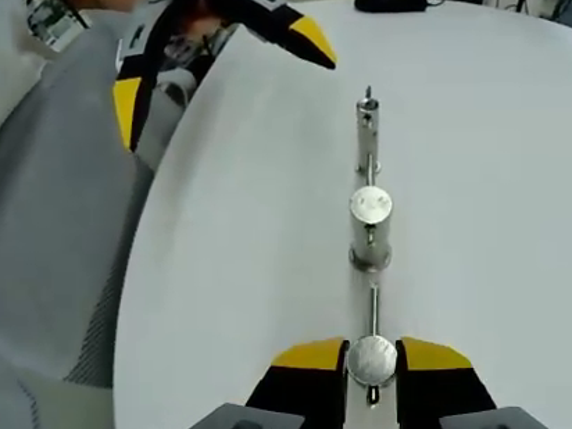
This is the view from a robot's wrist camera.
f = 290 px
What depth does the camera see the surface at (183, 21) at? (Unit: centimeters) 21.0
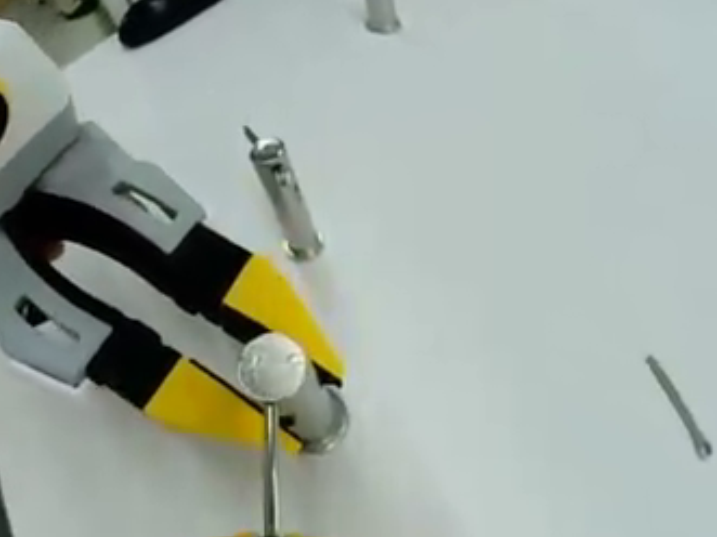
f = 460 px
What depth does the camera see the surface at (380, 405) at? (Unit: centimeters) 17.1
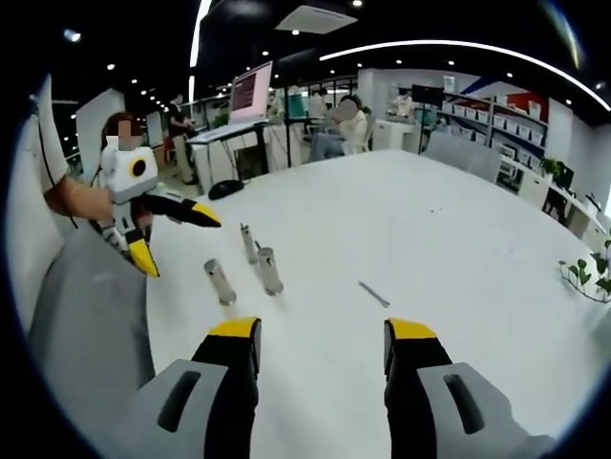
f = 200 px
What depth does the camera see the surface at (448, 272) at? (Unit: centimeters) 26.5
